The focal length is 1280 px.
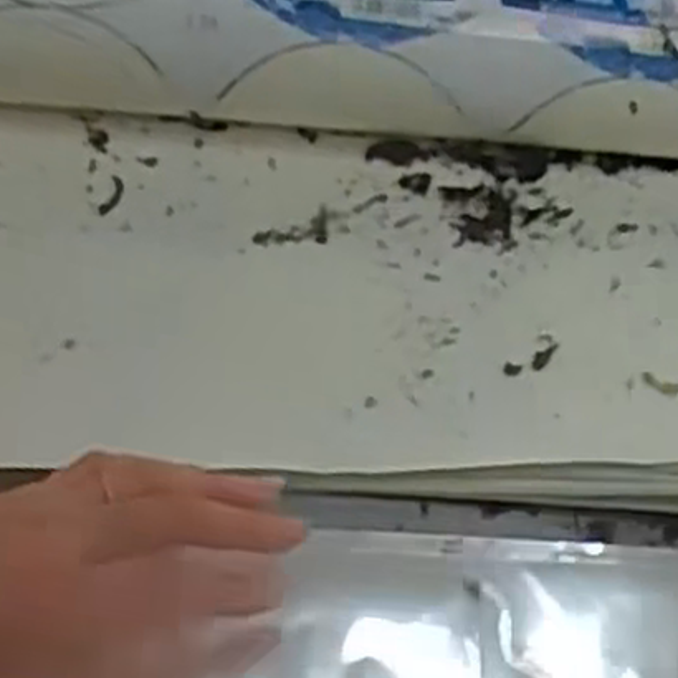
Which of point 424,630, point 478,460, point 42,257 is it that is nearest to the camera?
point 424,630

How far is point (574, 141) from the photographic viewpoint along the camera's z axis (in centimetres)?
63.1

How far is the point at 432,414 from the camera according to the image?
0.540 m

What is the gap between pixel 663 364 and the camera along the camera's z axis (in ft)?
1.773

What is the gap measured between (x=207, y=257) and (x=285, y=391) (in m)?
0.085

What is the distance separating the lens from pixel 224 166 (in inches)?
24.62

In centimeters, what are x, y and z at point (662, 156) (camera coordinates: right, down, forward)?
(16.1, -9.1, 62.8)

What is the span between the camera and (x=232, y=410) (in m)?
0.535

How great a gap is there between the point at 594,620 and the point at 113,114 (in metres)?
0.333

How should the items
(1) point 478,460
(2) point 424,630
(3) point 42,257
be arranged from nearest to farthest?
(2) point 424,630 < (1) point 478,460 < (3) point 42,257

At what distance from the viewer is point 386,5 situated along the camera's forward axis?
61.4 cm

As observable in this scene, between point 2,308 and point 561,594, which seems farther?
point 2,308

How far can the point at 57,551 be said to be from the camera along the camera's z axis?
0.427 metres

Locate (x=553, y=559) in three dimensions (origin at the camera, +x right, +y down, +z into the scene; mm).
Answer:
(83, 85, 487)

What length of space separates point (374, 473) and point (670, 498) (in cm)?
12.2

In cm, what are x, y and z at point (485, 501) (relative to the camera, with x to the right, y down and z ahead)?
(6.0, 6.7, 52.4)

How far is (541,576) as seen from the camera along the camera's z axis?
480 mm

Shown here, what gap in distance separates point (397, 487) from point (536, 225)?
156mm

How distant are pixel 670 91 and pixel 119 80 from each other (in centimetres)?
25.9

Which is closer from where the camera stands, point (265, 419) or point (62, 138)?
point (265, 419)

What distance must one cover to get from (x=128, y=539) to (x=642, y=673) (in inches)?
7.43

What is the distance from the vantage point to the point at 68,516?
437 mm

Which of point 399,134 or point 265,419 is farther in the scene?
point 399,134
